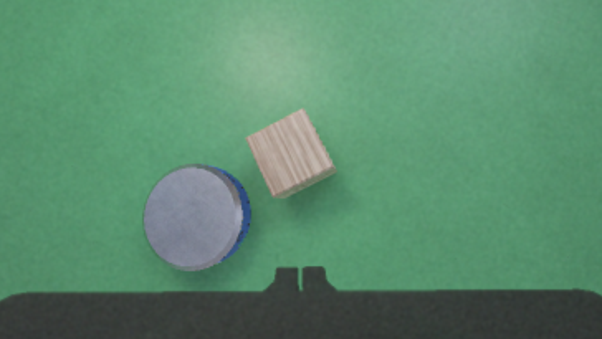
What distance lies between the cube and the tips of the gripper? 17.0cm
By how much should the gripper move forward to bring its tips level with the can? 18.5cm
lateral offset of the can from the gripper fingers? 8.2cm to the left
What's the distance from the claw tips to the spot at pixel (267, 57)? 26.7cm
